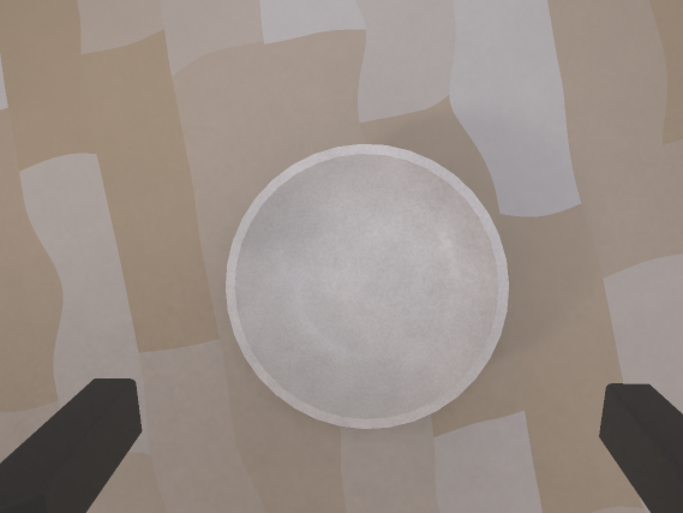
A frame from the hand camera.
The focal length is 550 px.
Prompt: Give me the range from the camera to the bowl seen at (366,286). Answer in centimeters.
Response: The distance from the camera to the bowl seen at (366,286) is 18.3 centimeters.

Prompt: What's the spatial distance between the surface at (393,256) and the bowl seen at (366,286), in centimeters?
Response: The actual distance between the surface at (393,256) and the bowl seen at (366,286) is close to 1.3 centimeters.

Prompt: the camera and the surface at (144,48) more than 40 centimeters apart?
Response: no

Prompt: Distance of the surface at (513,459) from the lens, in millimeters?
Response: From the viewpoint of this photo, the surface at (513,459) is 180 millimeters away.

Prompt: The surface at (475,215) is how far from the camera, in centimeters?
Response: The distance between the lens and the surface at (475,215) is 16.4 centimeters.

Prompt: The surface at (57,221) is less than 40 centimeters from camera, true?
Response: yes

